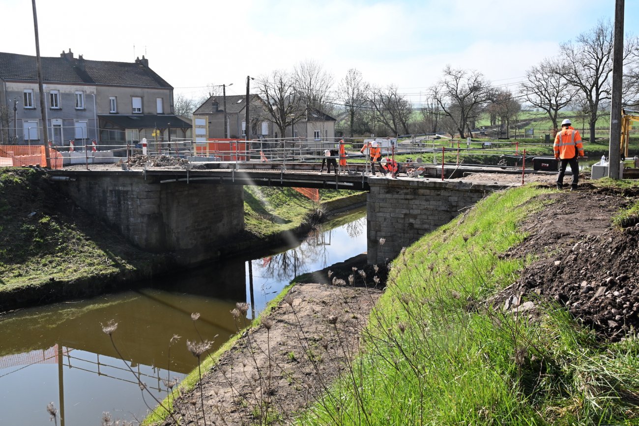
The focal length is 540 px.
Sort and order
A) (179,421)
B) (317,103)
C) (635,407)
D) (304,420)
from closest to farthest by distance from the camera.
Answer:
(635,407) < (304,420) < (179,421) < (317,103)

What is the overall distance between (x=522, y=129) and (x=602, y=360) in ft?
264

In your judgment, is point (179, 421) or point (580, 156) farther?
point (580, 156)

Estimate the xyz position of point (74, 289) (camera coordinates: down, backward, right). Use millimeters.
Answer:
(2522, -17719, -8033)

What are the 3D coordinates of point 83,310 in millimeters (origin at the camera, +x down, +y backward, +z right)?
(2995, -16672, -7285)

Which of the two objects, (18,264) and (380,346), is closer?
(380,346)

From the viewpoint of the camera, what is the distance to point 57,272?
18188 millimetres

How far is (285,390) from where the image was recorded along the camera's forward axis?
8242 mm

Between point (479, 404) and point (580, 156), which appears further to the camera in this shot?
point (580, 156)

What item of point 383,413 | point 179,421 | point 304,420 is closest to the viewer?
point 383,413

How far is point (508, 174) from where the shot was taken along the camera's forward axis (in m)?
19.0

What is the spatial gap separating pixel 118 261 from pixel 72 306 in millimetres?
3255

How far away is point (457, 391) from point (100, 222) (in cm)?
2163

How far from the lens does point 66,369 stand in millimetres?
12820

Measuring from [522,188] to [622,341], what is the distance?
9.83 m

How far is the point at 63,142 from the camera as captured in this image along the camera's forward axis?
3975 cm

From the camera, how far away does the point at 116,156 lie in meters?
35.9

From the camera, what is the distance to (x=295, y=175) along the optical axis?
63.5ft

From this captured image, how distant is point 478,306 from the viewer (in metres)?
5.65

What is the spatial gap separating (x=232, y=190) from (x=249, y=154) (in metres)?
4.25

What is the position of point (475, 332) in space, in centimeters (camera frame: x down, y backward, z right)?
(106, -477, 137)

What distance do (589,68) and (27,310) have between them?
55.0m

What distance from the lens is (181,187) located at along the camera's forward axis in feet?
77.2
